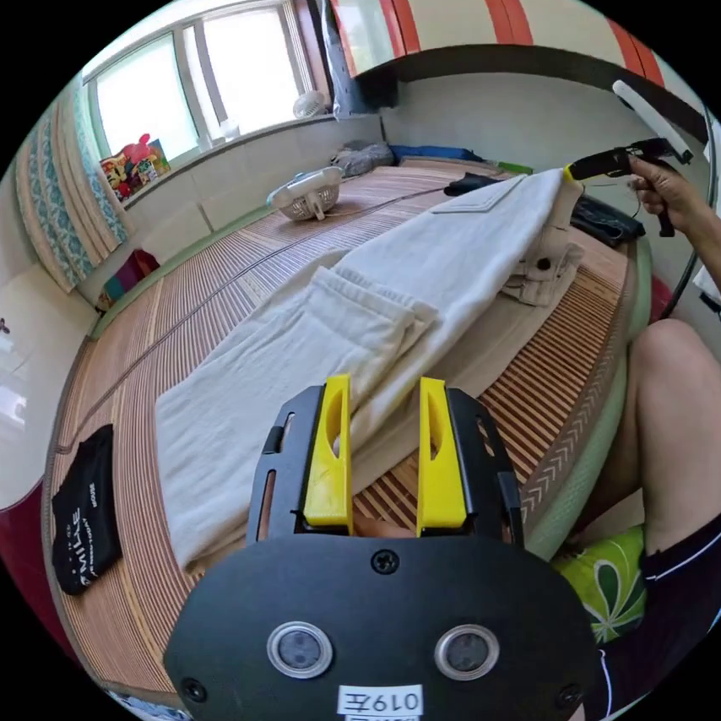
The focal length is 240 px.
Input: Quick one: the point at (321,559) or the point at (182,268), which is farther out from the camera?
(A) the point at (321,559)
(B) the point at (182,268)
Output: (B) the point at (182,268)
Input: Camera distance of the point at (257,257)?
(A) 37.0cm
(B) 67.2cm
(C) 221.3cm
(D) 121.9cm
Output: (B) 67.2cm
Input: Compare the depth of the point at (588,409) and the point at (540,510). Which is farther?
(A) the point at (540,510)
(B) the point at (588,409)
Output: (B) the point at (588,409)
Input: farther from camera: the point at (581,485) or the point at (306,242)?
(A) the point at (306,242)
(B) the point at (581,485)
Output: (A) the point at (306,242)
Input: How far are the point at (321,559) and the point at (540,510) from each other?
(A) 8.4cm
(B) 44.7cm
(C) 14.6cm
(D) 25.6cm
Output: (D) 25.6cm
